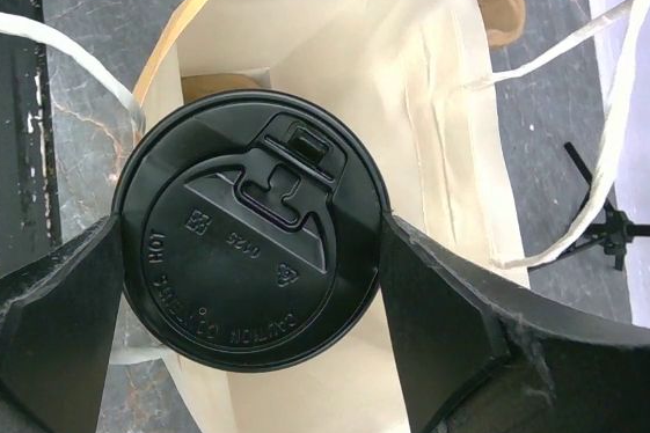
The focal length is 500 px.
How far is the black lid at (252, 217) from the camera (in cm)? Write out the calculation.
Actual size ~ 8.4 cm
Edges: (235, 91), (273, 369)
Size in pixels = sqrt((273 - 235)**2 + (369 - 91)**2) = 281 px
Depth = focal length * actual size / size in pixels = 500 * 8.4 / 281 = 14.9 cm
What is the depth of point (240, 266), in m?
0.150
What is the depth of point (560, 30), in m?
0.660
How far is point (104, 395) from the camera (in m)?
0.395
